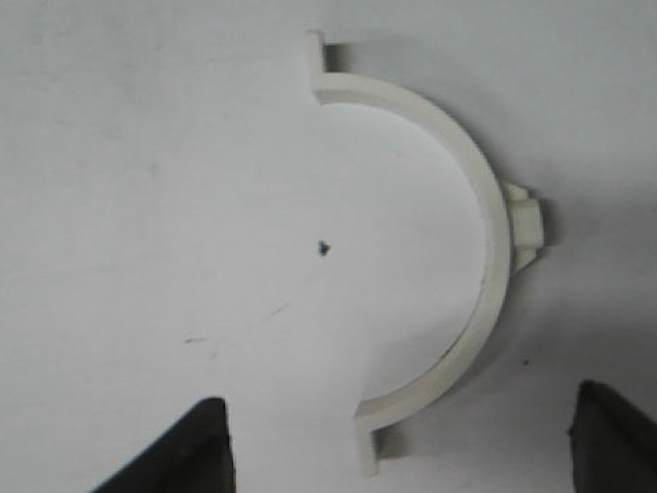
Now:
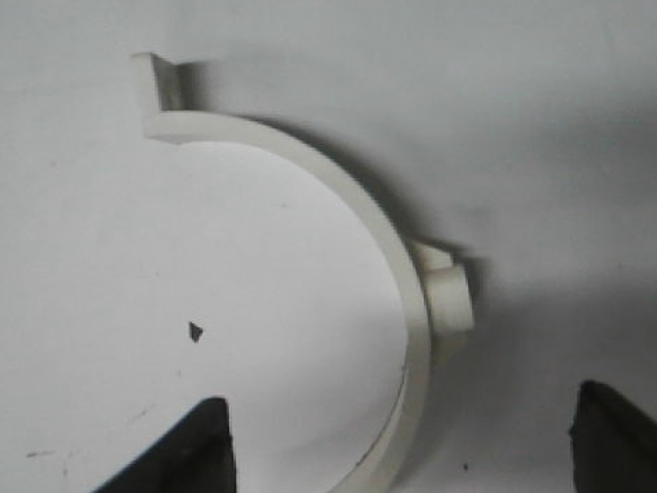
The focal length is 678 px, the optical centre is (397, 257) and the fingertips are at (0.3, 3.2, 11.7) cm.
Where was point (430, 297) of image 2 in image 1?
[513, 219]
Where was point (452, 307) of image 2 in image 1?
[528, 228]
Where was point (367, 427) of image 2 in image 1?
[452, 327]
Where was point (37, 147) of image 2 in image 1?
[216, 102]
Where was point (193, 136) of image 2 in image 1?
[344, 93]
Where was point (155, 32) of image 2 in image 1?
[313, 19]
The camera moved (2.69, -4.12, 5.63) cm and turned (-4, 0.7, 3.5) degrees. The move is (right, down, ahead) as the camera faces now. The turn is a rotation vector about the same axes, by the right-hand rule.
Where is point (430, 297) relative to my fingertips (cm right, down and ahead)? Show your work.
Match in image 1: (513, 219)
Lens distortion: small
With the camera's turn undone = (513, 219) rotated by (4, -0.7, -3.5) degrees = (501, 165)
Shift in y = 165 - 297 = -132 px
Pixels from centre = 165 - 257 = -92 px
Depth = (focal length × move down - pixels from centre × move ahead) / shift = (678 × (-4.12) - (-92) × 5.63) / (-132) = (-2793.36 - (-517.96)) / (-132) = -2275.4 / (-132) = 17.2 cm
Right of the camera = (x - centre x) × depth / focal length = (430 - 397) × 17.2 / 678 = 0.8 cm
Down from the camera = (y - centre y) × depth / focal length = (297 - 257) × 17.2 / 678 = 1.0 cm
From the fingertips = (right, down, depth) - fingertips = (0.8, 1.0, 17.2) - (0.3, 3.2, 11.7) = (0.5, -2.2, 5.5) cm
If I closed now, would that point be between the fingertips? no
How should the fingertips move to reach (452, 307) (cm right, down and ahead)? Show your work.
Match in image 1: (528, 228)
Lens distortion: small
With the camera's turn undone = (528, 228) rotated by (4, -0.7, -3.5) degrees = (517, 173)
Shift in y = 173 - 307 = -134 px
Pixels from centre = 173 - 257 = -84 px
Depth = (focal length × move down - pixels from centre × move ahead) / shift = (678 × (-4.12) - (-84) × 5.63) / (-134) = (-2793.36 - (-472.92)) / (-134) = -2320.44 / (-134) = 17.3 cm
Right of the camera = (x - centre x) × depth / focal length = (452 - 397) × 17.3 / 678 = 1.4 cm
Down from the camera = (y - centre y) × depth / focal length = (307 - 257) × 17.3 / 678 = 1.3 cm
From the fingertips = (right, down, depth) - fingertips = (1.4, 1.3, 17.3) - (0.3, 3.2, 11.7) = (1.1, -1.9, 5.6) cm
If I closed now, would that point be between the fingertips? no
